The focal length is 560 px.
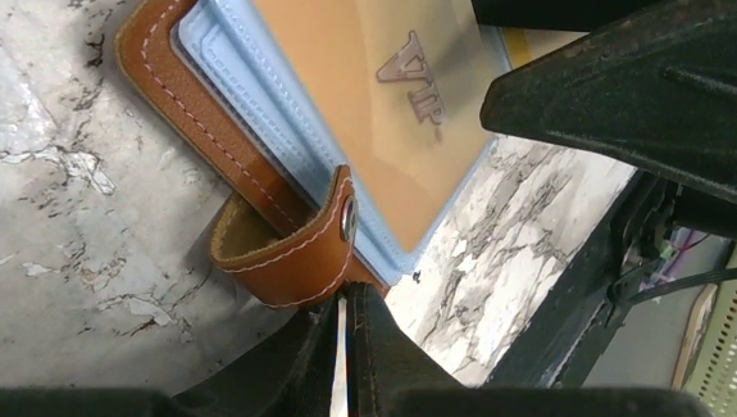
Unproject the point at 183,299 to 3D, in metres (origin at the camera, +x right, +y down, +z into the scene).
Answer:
(-0.039, 0.019, 0.116)

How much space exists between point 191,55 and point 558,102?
0.07m

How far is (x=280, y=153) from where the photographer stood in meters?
0.11

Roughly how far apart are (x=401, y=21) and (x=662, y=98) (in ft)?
0.19

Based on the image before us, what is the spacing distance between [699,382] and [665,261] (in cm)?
48.3

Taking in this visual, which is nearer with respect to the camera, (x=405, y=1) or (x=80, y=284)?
(x=80, y=284)

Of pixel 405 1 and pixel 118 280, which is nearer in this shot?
pixel 118 280

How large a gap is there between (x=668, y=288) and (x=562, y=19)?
1.075 feet

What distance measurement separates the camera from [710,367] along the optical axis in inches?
30.17

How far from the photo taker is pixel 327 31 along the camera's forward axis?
0.11 meters

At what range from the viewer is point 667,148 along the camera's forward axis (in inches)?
4.85

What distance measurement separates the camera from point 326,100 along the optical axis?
11.6 centimetres

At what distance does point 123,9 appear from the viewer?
0.304 feet

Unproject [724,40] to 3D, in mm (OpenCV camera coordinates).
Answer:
(65, -31, 101)

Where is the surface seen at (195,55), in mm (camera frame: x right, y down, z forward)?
(-29, -26, 94)

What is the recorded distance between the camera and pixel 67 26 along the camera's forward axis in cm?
8.7

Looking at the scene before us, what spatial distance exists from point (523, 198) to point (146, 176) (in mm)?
164

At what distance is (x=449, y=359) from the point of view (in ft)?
0.71

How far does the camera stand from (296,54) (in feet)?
0.35

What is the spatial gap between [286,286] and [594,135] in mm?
75

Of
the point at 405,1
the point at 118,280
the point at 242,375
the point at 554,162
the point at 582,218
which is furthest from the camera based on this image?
the point at 582,218

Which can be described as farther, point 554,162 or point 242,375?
point 554,162

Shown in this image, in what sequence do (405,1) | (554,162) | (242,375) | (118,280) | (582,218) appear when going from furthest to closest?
(582,218), (554,162), (405,1), (118,280), (242,375)
